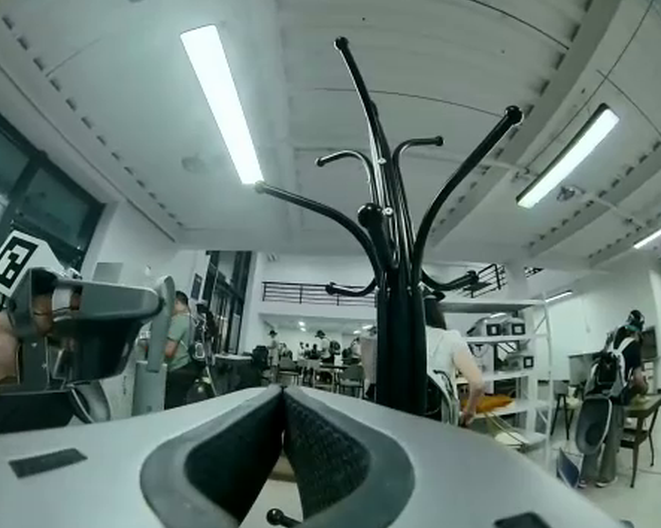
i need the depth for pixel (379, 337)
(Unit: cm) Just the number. 26.6
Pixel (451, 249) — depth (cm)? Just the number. 321.1
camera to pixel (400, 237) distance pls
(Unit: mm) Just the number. 289
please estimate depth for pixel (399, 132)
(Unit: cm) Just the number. 171.6
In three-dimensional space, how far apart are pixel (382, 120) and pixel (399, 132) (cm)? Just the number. 18.3
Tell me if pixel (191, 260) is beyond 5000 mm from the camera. No.
